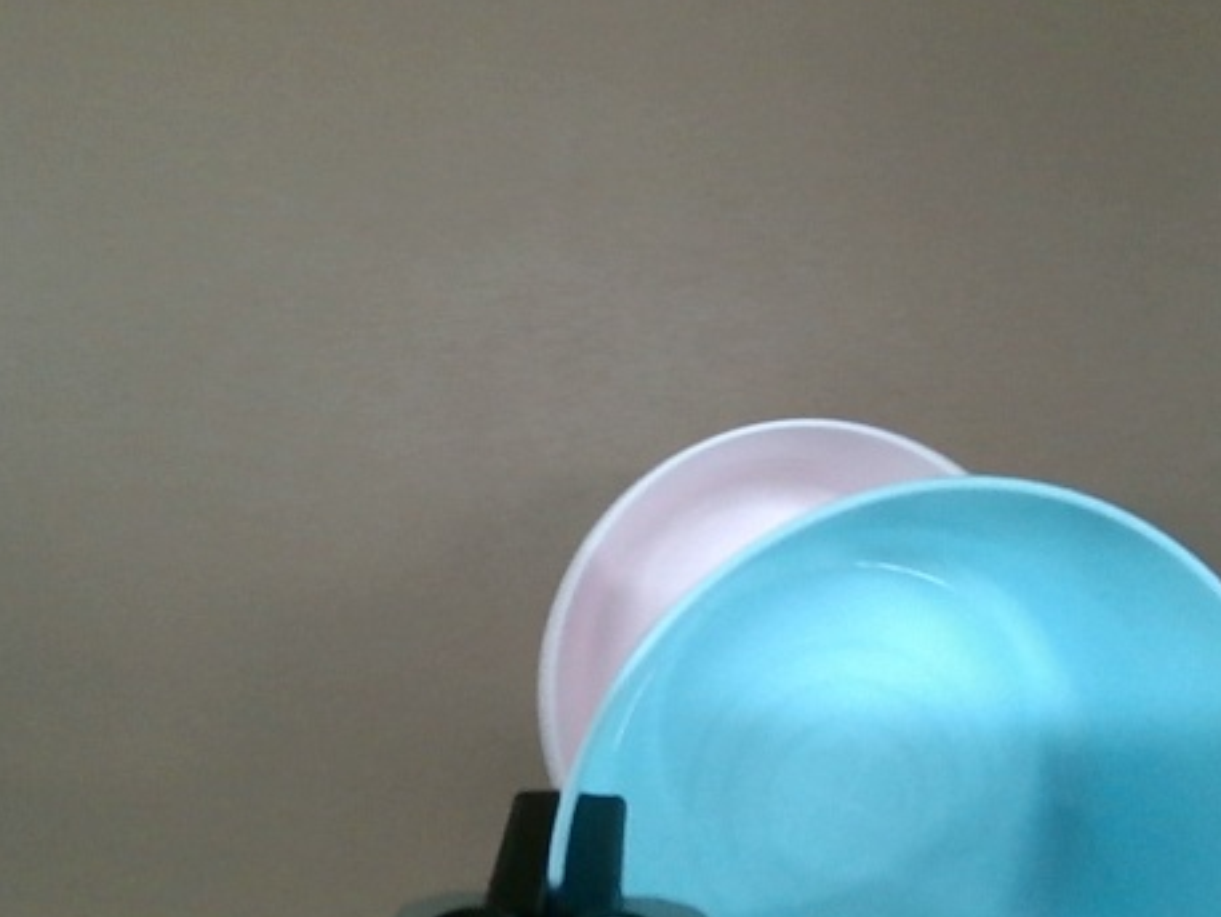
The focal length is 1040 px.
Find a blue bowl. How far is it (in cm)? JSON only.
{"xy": [969, 737], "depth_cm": 17.7}
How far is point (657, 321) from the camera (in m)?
0.30
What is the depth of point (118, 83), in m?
0.32
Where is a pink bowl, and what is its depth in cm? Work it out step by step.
Position in the image: (737, 483)
Opposite edges: (539, 680), (864, 425)
Size in the image = √((864 − 539)² + (680 − 425)²) = 413 px
Real size ≈ 10.7 cm
Depth = focal length × real size ÷ size in the image = 1040 × 10.7 ÷ 413 = 26.9 cm
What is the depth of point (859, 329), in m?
0.29
